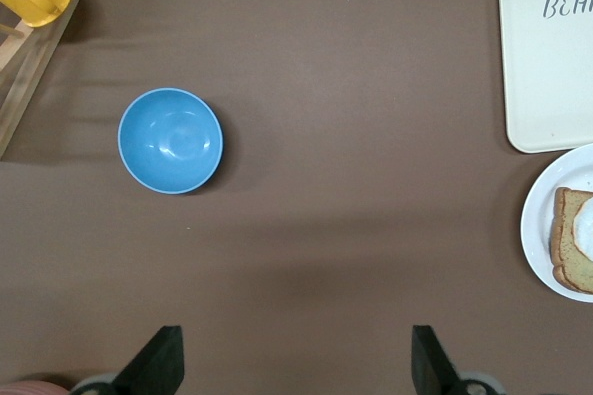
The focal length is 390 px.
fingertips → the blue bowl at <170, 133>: 43.6 cm
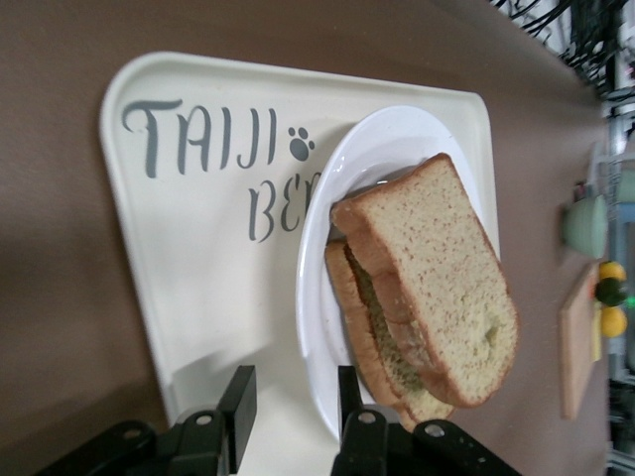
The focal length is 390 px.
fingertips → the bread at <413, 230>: 10.3 cm
